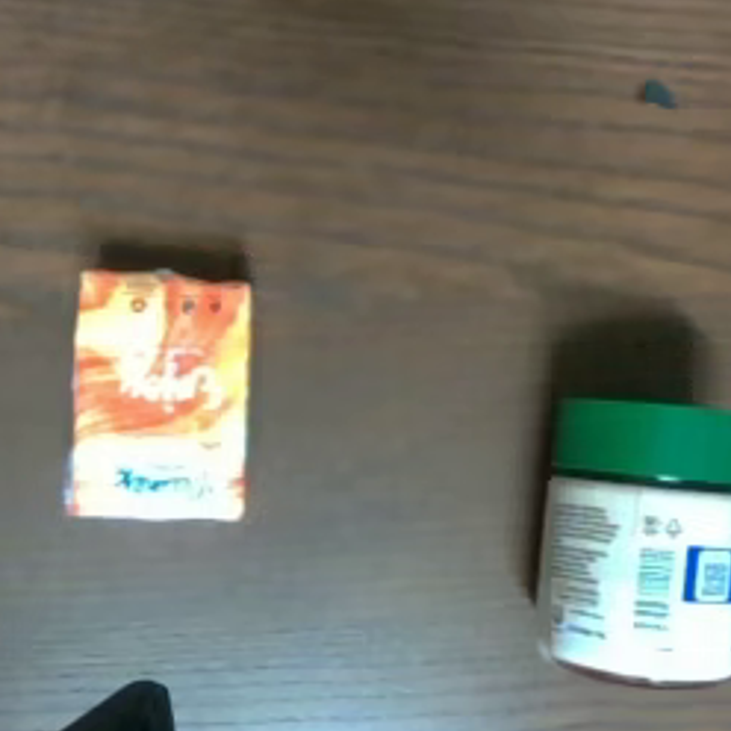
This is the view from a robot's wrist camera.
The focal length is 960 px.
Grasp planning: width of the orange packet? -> 50 millimeters
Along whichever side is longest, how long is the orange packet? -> 75 millimeters
